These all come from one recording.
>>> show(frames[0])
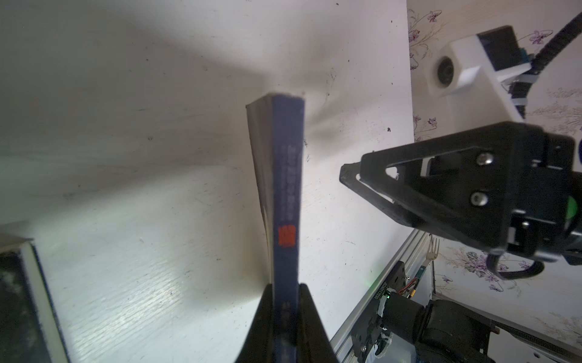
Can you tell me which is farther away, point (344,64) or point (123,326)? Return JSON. {"estimate": "point (344,64)"}
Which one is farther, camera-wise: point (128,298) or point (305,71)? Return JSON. {"estimate": "point (305,71)"}
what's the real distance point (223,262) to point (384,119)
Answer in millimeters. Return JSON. {"estimate_mm": 351}
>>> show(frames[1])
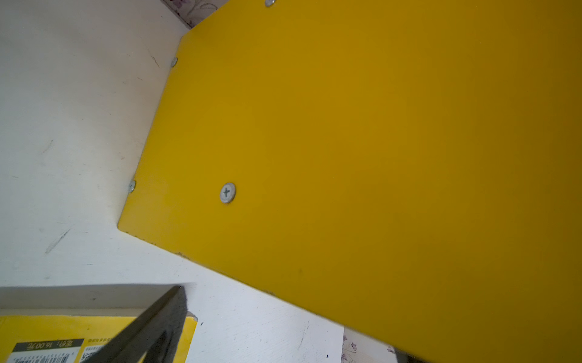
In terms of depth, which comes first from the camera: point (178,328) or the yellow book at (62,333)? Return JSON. {"estimate": "point (178,328)"}
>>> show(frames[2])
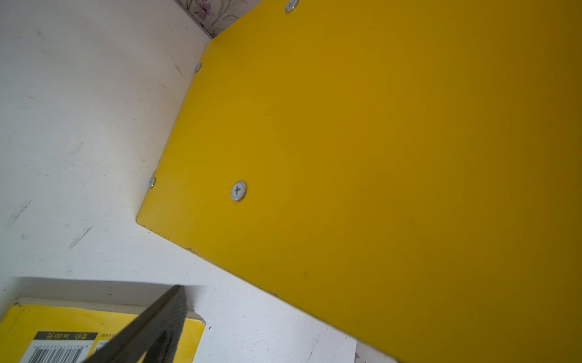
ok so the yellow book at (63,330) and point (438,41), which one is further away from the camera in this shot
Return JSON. {"estimate": "yellow book at (63,330)"}
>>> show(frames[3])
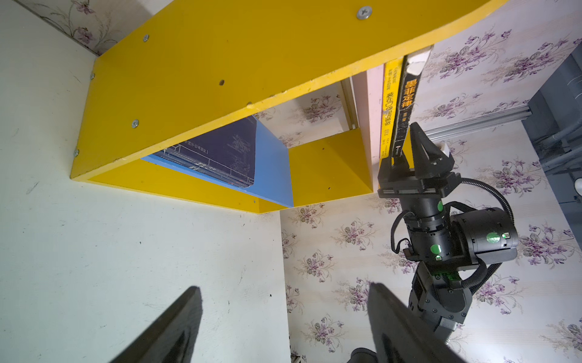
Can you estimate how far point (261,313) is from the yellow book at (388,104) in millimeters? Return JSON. {"estimate_mm": 670}
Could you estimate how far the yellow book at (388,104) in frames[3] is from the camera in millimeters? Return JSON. {"estimate_mm": 195}
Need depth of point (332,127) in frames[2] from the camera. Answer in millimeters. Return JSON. {"estimate_mm": 87}
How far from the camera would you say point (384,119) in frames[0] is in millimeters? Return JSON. {"estimate_mm": 376}
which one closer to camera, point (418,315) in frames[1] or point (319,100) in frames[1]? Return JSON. {"estimate": "point (418,315) in frames[1]"}
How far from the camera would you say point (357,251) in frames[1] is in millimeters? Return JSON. {"estimate_mm": 66}
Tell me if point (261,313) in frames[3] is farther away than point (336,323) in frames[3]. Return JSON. {"estimate": false}
